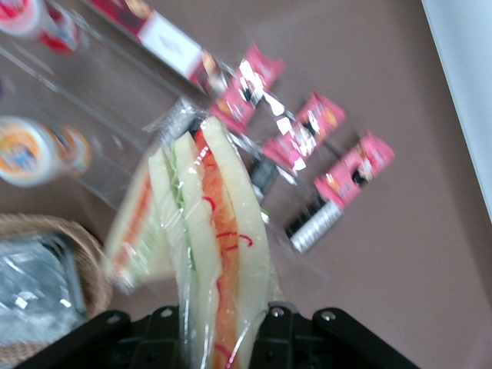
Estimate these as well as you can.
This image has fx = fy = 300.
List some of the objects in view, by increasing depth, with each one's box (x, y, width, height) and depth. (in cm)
white bottle: [0, 116, 92, 71]; 26.5 cm
white bottle: [0, 0, 79, 53]; 33.9 cm
pink candy wrapper: [210, 45, 74, 89]; 42.1 cm
pink candy wrapper: [263, 92, 83, 81]; 43.4 cm
pink candy wrapper: [314, 131, 80, 78]; 43.9 cm
clear plastic package: [0, 233, 85, 113]; 46.0 cm
clear plastic tray: [0, 12, 183, 196]; 47.8 cm
wicker basket: [0, 214, 112, 151]; 48.2 cm

